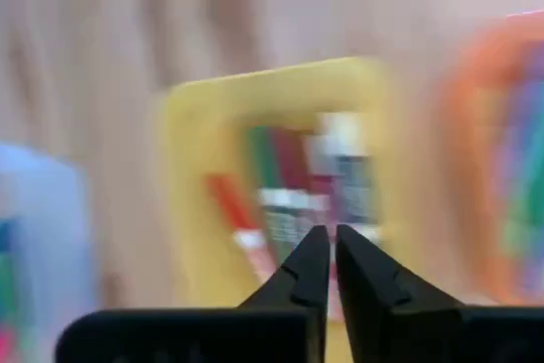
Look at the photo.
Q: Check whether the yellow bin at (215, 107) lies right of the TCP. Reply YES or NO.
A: NO
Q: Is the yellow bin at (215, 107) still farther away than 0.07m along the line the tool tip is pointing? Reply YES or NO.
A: YES
